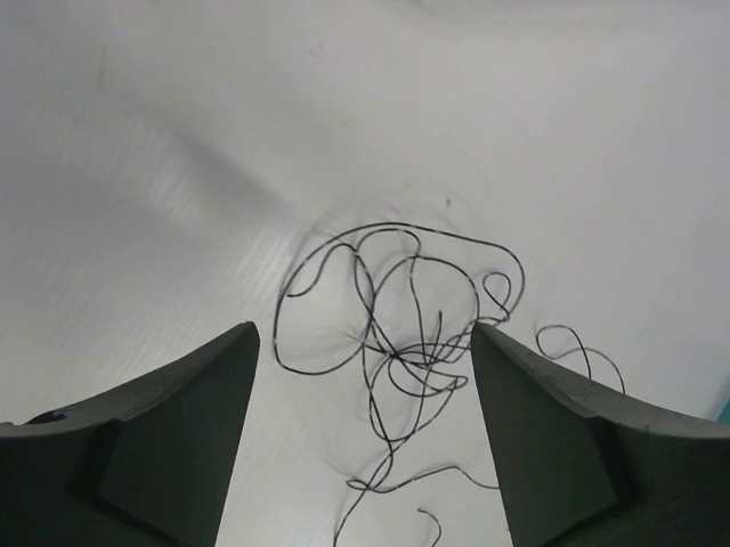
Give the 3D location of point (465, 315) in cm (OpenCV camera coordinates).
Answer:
(7.8, 2.3, 29.7)

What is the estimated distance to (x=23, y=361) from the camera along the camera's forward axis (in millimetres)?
184

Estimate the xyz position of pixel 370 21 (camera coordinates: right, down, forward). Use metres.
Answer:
(0.010, -0.121, 0.205)

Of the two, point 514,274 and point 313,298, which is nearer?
point 313,298

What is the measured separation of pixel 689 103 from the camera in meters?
0.340

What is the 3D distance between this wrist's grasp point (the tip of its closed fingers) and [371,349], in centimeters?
12.0

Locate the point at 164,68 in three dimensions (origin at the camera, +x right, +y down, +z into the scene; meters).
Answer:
(-0.072, -0.083, 0.174)

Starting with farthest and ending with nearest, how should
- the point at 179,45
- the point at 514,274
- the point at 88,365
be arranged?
the point at 514,274 → the point at 88,365 → the point at 179,45

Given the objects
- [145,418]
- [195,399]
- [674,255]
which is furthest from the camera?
[674,255]

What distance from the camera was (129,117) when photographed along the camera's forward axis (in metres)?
0.174

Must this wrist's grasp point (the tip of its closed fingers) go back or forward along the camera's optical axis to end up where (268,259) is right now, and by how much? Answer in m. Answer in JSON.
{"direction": "forward", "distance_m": 0.069}

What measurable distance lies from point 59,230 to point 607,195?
1.142 feet

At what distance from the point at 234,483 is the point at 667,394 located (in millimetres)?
506

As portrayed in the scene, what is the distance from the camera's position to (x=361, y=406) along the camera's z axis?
0.912ft

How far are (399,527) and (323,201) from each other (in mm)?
261

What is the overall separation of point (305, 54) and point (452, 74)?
0.275ft

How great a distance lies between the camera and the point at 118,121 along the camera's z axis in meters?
0.173

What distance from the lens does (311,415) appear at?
0.860 feet

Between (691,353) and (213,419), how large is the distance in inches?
23.03

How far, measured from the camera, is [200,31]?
17.6 centimetres

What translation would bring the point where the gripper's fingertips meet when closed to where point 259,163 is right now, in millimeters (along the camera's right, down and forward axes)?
(-39, -71, 53)

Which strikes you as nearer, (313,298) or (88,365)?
(88,365)

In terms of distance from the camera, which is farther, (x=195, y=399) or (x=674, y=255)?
(x=674, y=255)

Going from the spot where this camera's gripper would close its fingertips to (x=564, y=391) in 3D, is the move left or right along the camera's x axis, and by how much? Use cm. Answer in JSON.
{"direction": "right", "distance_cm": 4.3}

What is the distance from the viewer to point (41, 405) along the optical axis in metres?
0.192

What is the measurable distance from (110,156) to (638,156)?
0.356m

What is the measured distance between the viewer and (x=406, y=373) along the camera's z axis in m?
0.288
